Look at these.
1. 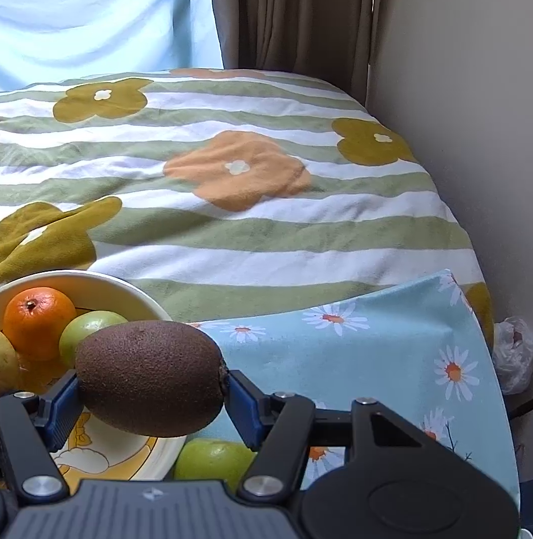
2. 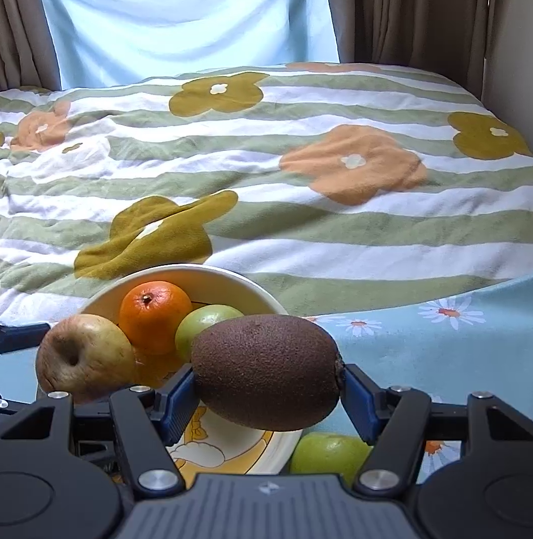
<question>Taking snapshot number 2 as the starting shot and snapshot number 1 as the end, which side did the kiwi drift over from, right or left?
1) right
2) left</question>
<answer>1) right</answer>
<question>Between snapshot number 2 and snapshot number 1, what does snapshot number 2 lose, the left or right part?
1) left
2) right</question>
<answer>2) right</answer>
